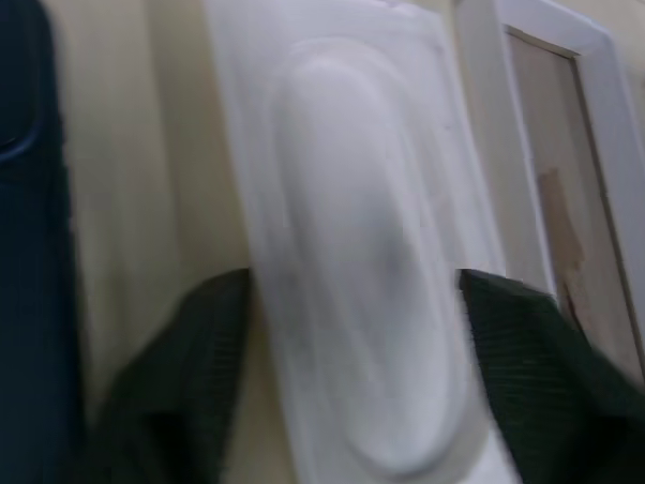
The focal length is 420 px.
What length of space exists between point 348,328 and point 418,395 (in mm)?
32

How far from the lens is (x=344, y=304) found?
0.118 metres

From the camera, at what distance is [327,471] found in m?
0.101

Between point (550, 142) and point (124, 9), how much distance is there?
18.7 centimetres

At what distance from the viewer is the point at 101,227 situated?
0.299ft

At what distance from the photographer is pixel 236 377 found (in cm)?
8.6

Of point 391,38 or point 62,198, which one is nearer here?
point 62,198

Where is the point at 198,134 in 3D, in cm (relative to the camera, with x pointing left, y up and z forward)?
(3.2, 2.8, 10.8)

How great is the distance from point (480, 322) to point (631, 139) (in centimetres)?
20.1

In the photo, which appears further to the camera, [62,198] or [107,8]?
[107,8]

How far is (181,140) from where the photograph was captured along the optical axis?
106 millimetres

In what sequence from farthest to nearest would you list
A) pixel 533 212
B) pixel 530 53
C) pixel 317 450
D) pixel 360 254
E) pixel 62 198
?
pixel 530 53
pixel 533 212
pixel 360 254
pixel 317 450
pixel 62 198

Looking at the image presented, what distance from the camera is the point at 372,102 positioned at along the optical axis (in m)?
0.147

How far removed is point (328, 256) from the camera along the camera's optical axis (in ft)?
0.391

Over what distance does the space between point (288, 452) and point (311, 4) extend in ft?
0.432

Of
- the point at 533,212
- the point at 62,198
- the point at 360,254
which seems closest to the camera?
the point at 62,198

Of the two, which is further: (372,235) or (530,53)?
(530,53)

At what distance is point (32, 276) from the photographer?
7.4 centimetres

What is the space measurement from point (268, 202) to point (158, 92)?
39 millimetres

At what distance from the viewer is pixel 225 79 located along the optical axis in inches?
4.49

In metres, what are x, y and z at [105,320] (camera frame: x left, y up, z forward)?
(0.045, -0.016, 0.086)

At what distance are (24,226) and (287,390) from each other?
6.5 centimetres

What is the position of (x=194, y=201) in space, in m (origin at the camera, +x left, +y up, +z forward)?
(0.031, 0.010, 0.103)
